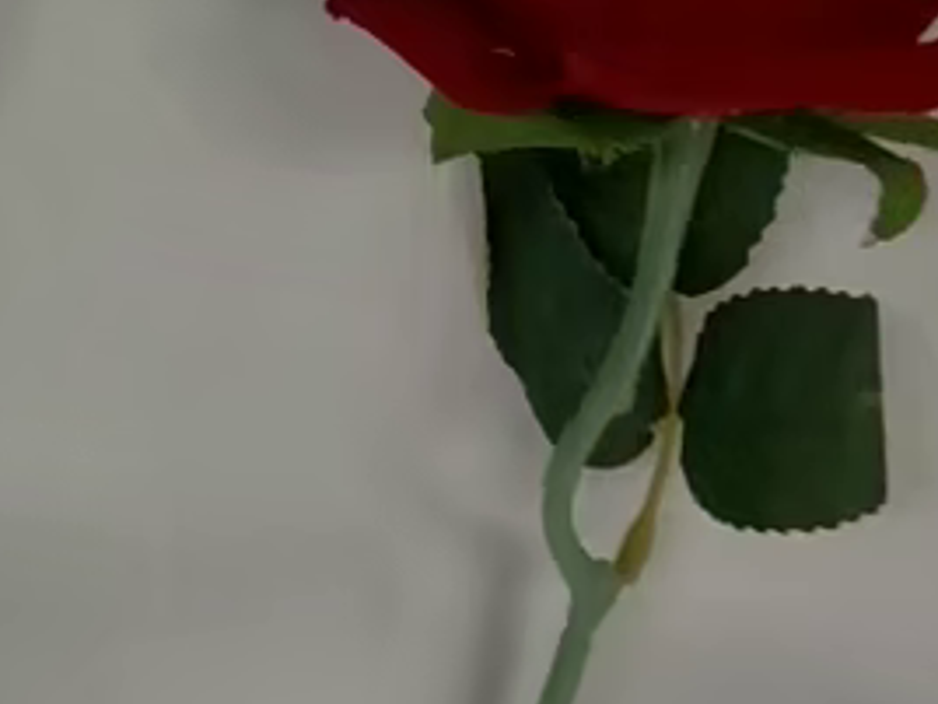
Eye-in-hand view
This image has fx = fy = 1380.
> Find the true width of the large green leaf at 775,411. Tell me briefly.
0.028 m
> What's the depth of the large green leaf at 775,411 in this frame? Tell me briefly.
Roughly 0.181 m.
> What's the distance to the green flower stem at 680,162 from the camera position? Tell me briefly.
Close to 0.171 m.
